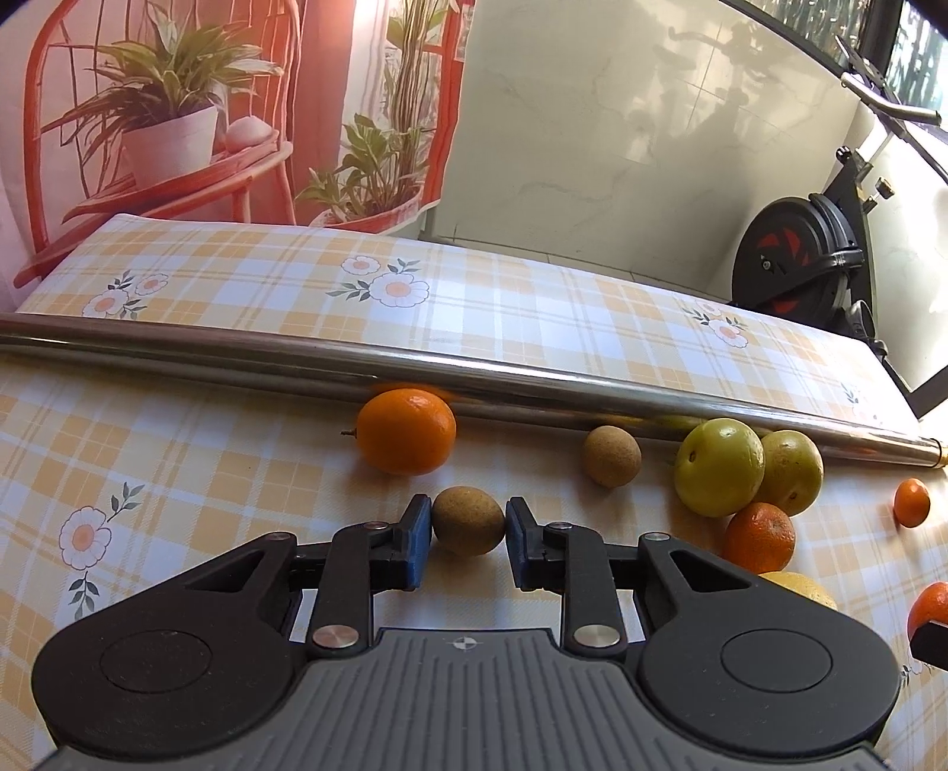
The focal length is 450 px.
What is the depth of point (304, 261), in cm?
28.8
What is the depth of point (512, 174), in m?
1.128
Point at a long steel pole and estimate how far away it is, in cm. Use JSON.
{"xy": [451, 370], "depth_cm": 19.6}
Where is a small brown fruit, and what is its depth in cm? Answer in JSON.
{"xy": [467, 527], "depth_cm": 14.1}
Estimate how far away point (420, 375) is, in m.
0.195
